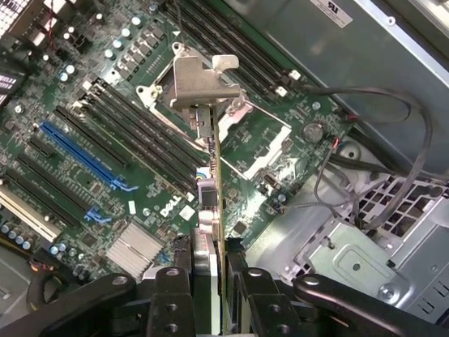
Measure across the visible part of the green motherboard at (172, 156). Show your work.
True size ≈ 28.6 cm
Opposite edges: (38, 58), (266, 226)
Size in the image = sqrt((266 - 38)^2 + (226 - 58)^2) = 283 px
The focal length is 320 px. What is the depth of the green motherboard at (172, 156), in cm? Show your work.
Depth = focal length * true size / size in the image = 320 * 28.6 / 283 = 32.3 cm
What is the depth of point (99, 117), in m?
0.317
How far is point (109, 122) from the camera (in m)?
0.318
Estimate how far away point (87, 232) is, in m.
0.329
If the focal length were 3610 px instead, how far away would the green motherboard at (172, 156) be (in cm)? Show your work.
Depth = focal length * true size / size in the image = 3610 * 28.6 / 283 = 364.8 cm
